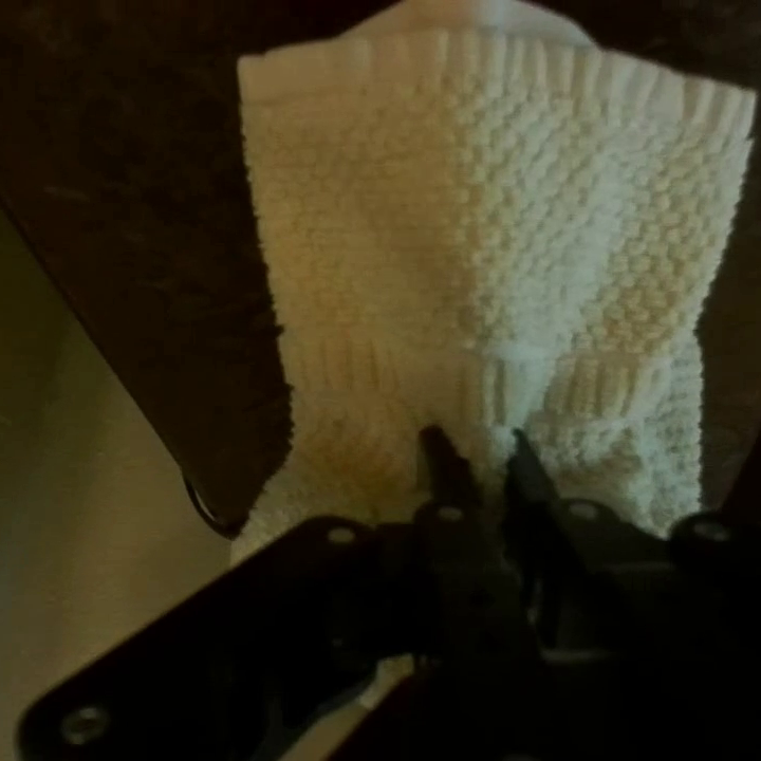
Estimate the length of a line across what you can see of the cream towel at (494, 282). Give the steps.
Physical size ≈ 9.3 cm
Edge pixels: (268, 280), (710, 285)
Size in the image = √((710 − 268)² + (285 − 280)²) = 442 px
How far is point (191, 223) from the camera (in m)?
0.21
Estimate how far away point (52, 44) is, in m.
0.17
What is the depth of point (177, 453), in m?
0.31
